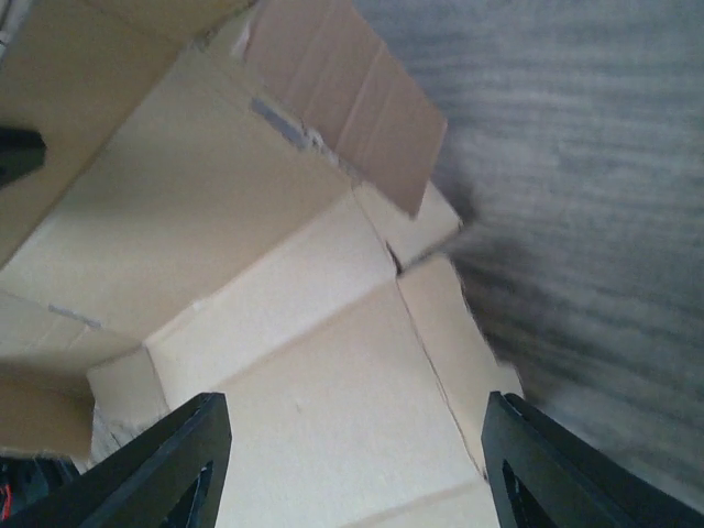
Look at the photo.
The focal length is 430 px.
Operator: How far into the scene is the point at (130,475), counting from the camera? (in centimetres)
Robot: 6.1 centimetres
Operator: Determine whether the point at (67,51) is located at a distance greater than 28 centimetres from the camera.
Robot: Nope
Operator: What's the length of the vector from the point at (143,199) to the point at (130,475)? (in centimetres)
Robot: 15.9 centimetres
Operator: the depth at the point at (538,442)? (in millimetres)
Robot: 73 millimetres
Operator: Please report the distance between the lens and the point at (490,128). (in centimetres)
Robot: 19.5 centimetres
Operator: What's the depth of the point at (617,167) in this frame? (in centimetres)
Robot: 16.0 centimetres
